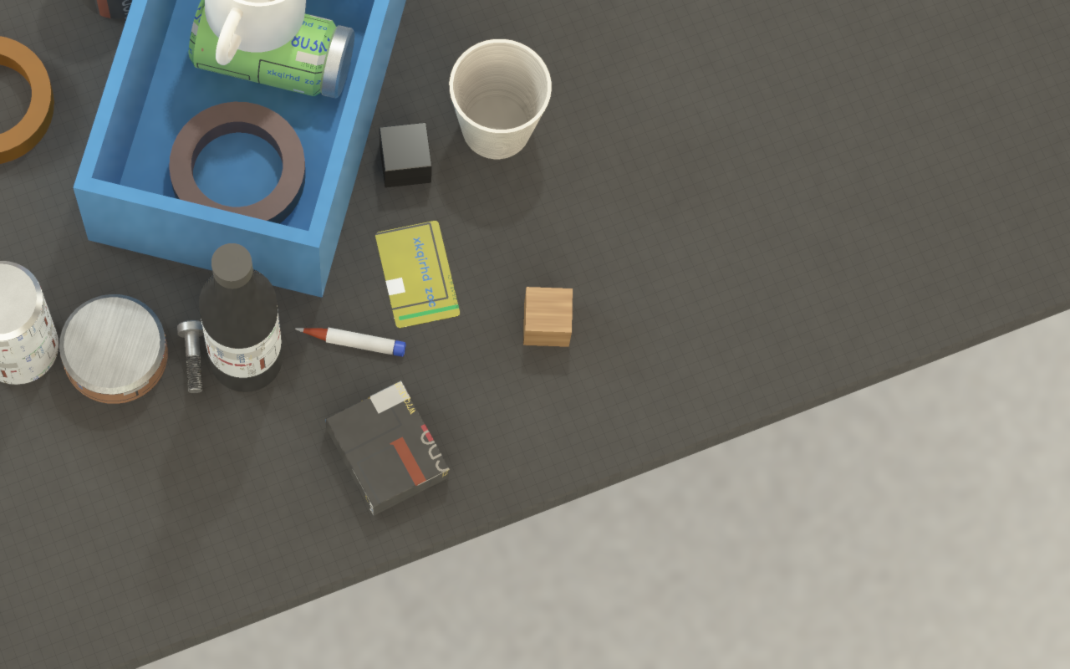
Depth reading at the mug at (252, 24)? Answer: 2.27 metres.
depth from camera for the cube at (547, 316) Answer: 2.29 metres.
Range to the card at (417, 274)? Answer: 2.34 metres.
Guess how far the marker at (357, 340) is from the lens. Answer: 2.31 metres.
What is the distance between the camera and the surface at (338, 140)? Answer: 2.24 metres.
